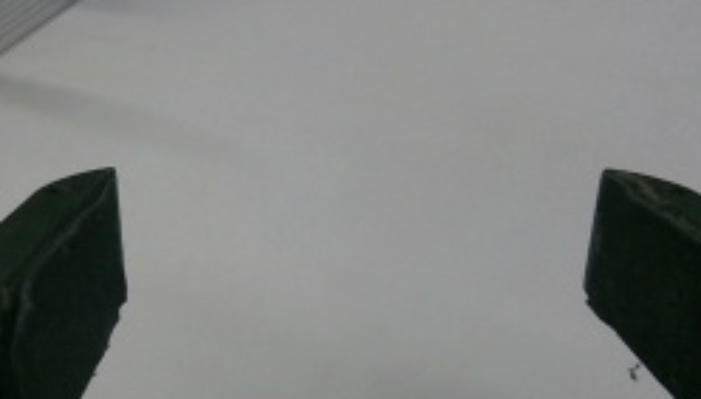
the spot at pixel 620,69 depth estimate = 31.7 centimetres
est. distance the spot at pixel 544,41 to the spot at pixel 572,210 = 12.2 centimetres
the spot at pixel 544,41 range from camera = 33.8 centimetres
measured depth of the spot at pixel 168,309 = 23.5 centimetres
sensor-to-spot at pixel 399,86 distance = 32.1 centimetres
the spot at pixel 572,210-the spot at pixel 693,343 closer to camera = The spot at pixel 693,343
